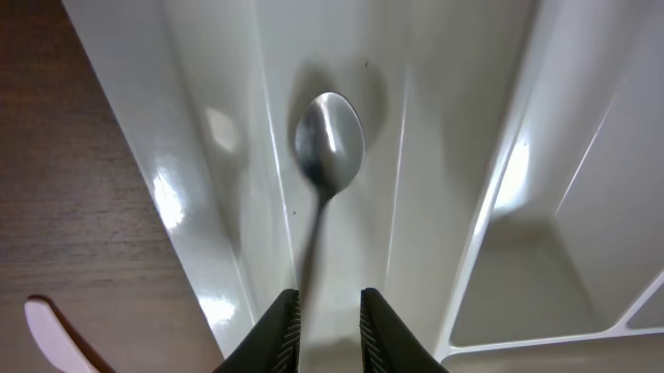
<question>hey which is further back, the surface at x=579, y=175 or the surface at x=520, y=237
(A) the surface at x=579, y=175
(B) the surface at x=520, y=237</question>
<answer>(B) the surface at x=520, y=237</answer>
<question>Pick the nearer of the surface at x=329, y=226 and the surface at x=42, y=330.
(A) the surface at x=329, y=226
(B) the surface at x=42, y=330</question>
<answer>(A) the surface at x=329, y=226</answer>
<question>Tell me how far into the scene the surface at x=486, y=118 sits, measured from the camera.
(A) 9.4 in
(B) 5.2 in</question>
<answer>(B) 5.2 in</answer>
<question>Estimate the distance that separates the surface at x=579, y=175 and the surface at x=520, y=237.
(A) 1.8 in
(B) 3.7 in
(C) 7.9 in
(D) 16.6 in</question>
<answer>(A) 1.8 in</answer>
